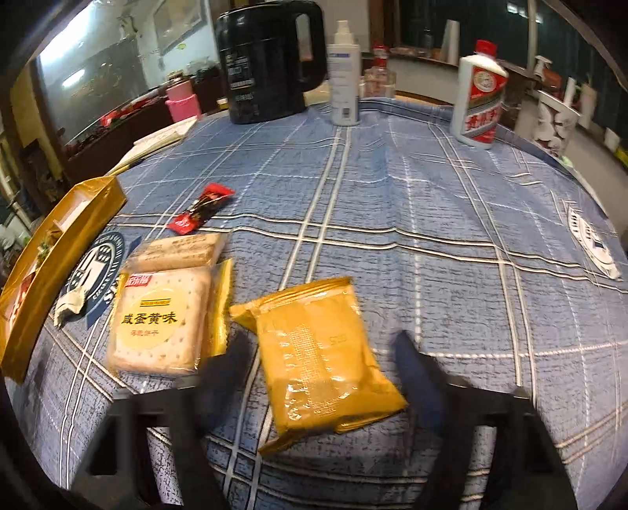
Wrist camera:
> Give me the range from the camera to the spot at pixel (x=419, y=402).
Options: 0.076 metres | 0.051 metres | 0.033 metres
0.076 metres
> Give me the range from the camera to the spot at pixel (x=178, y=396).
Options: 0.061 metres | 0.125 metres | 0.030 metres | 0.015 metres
0.061 metres
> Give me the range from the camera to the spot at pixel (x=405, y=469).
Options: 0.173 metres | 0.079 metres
0.079 metres
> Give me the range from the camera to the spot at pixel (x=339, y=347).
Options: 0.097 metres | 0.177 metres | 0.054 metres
0.097 metres
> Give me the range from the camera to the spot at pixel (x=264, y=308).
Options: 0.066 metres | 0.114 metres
0.114 metres
